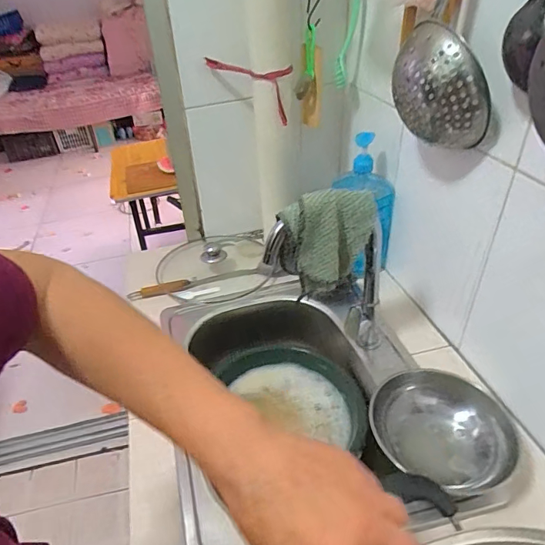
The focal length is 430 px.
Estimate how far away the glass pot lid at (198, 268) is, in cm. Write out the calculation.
Opposite edges: (154, 276), (263, 254)
Actual size: about 25.1 cm
Size in pixels = sqrt((263 - 154)^2 + (276 - 254)^2) = 111 px
Depth = focal length * actual size / size in pixels = 430 * 25.1 / 111 = 97.2 cm
